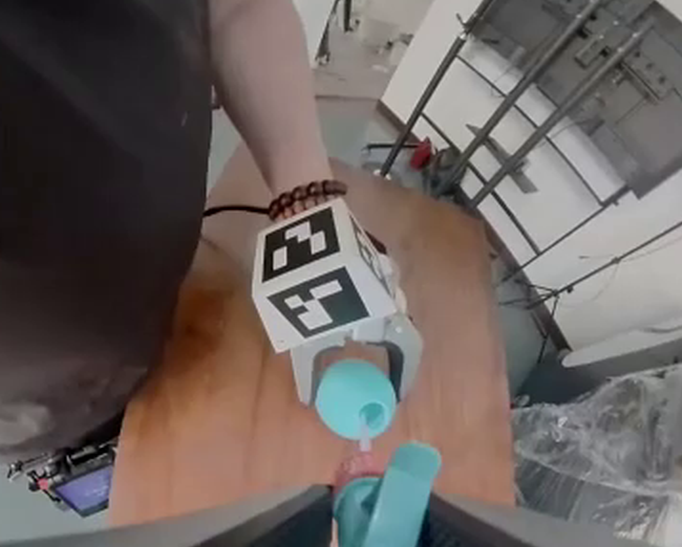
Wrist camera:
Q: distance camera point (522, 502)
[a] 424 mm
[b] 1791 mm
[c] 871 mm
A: a
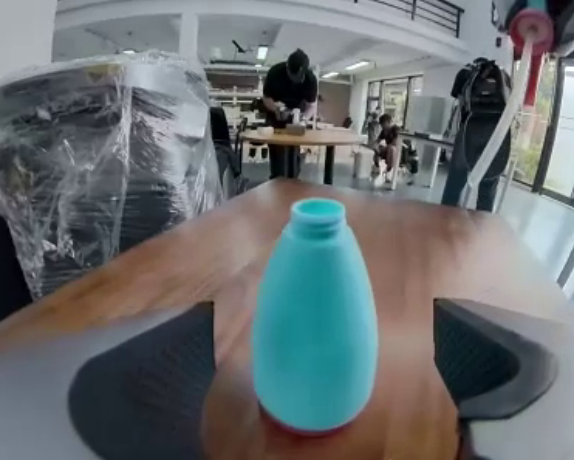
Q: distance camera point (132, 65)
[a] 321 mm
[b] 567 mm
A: a
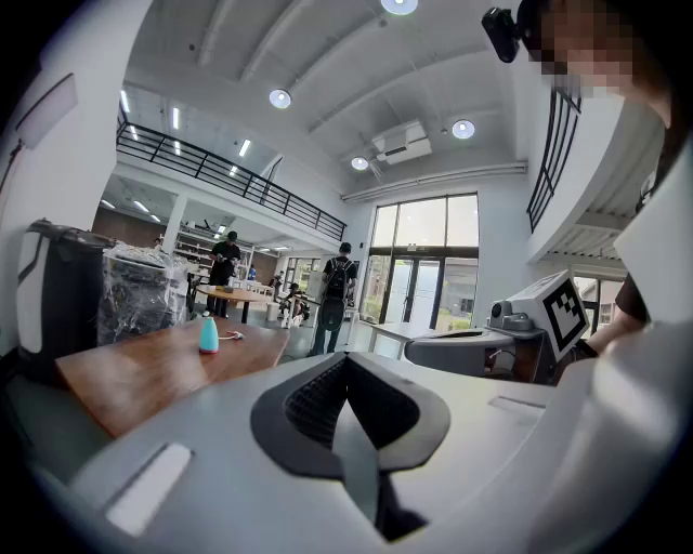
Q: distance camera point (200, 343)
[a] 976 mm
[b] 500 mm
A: b
